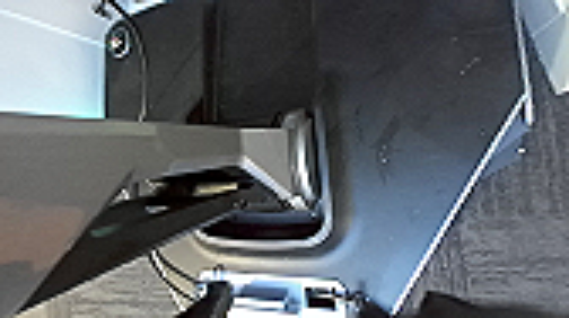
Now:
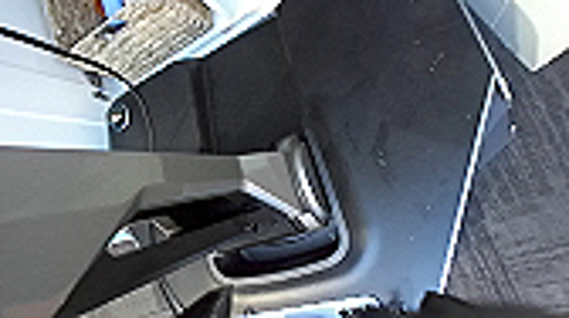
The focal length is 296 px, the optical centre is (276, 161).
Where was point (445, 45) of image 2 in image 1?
[484, 50]
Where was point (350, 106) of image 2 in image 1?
[366, 91]
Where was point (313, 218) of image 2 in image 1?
[302, 202]
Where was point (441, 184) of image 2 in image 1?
[436, 193]
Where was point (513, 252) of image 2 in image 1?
[477, 259]
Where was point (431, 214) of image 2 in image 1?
[419, 219]
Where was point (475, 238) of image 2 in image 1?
[448, 240]
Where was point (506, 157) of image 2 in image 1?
[501, 173]
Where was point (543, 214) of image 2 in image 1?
[517, 232]
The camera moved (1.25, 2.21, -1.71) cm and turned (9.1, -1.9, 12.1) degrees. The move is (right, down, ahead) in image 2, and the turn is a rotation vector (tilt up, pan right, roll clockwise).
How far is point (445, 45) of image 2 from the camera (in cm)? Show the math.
Match in image 1: (484, 50)
Lens distortion: small
Corrected for the turn = (484, 50) rotated by (-9.1, 1.9, -12.1) degrees = (464, 59)
Disparity in x = 464 − 445 = 19 px
Pixels from centre = 464 − 276 = 188 px
Depth = (focal length × move right − pixels from centre × move ahead) / disparity = (296 × 1.25 − 188 × (-1.71)) / 19 = (370 − (-321.48)) / 19 = 691.48 / 19 = 36.4 cm
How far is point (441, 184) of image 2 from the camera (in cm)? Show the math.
Match in image 1: (436, 193)
Lens distortion: small
Corrected for the turn = (436, 193) rotated by (-9.1, 1.9, -12.1) degrees = (461, 205)
Disparity in y = 205 − 184 = 21 px
Pixels from centre = 205 − 161 = 44 px
Depth = (focal length × move down − pixels from centre × move ahead) / disparity = (296 × 2.21 − 44 × (-1.71)) / 21 = (654.16 − (-75.24)) / 21 = 729.4 / 21 = 34.7 cm
